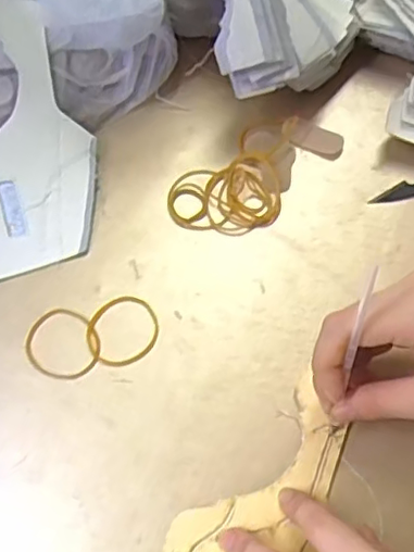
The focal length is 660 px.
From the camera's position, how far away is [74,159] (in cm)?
42.4

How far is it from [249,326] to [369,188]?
0.125m

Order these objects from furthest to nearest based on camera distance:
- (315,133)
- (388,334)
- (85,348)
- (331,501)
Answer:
(315,133) > (85,348) > (331,501) > (388,334)

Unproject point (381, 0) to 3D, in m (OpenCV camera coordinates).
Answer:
(0.122, -0.193, 0.445)

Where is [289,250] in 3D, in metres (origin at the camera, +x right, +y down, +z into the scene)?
(0.051, -0.016, 0.407)

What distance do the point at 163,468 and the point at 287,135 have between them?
0.227m

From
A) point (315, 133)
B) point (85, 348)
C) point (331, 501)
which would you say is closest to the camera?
point (331, 501)

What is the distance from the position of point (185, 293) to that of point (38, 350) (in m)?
0.089

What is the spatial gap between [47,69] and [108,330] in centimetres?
17.3

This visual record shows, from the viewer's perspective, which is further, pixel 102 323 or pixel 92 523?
pixel 102 323

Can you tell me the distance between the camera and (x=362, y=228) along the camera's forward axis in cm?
41.1

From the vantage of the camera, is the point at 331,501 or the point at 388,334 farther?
the point at 331,501

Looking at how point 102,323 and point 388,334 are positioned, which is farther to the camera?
point 102,323

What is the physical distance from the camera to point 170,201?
42.3 cm

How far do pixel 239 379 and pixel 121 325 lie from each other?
7.6 cm

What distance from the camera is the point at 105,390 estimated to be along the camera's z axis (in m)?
0.375

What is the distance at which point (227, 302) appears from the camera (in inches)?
15.54

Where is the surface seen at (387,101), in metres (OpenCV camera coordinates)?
(0.127, -0.123, 0.453)

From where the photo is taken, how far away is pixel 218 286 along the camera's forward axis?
1.311 ft

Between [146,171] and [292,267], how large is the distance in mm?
120

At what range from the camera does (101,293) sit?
399mm

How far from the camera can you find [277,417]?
363mm

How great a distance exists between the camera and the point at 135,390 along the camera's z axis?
37.4cm
